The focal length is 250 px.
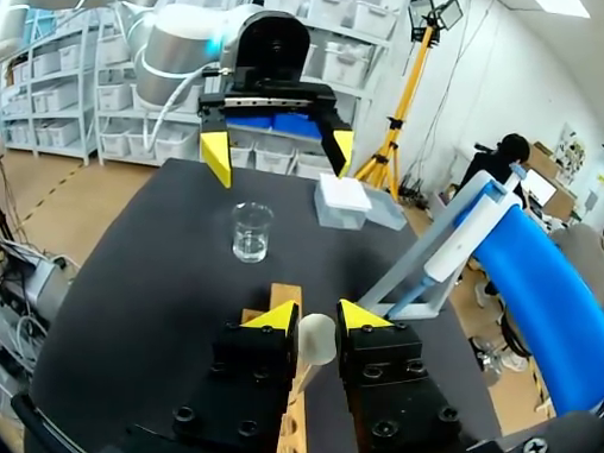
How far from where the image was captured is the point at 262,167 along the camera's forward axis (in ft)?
6.366

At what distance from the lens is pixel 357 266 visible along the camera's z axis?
468 mm

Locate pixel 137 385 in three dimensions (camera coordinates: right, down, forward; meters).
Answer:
(-0.206, 0.198, 0.212)

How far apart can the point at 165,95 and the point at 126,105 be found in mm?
2063

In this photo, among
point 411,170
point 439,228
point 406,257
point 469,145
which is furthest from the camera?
point 411,170

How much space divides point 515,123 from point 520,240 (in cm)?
328.9

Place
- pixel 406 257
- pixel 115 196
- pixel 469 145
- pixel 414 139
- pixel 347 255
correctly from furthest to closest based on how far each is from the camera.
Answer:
pixel 414 139
pixel 469 145
pixel 115 196
pixel 347 255
pixel 406 257

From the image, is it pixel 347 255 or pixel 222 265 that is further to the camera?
pixel 347 255

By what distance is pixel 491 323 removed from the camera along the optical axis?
1326 millimetres

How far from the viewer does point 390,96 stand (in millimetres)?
1989

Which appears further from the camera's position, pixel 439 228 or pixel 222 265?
pixel 222 265

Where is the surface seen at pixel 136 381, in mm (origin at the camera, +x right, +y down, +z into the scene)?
(-209, 194, 217)

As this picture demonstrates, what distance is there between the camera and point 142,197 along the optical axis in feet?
1.594

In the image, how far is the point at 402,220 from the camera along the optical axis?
571 millimetres

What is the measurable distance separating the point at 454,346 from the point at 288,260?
0.341 metres

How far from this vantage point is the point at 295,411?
7.02 inches

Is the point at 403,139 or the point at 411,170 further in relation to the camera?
the point at 411,170

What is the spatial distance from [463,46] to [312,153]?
1929 millimetres

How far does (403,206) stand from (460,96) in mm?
1351

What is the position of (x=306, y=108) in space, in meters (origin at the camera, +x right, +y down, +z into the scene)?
(0.003, -0.119, 0.235)

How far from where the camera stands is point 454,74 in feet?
5.919

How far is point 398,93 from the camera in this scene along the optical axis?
1963 millimetres

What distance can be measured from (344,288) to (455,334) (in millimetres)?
233
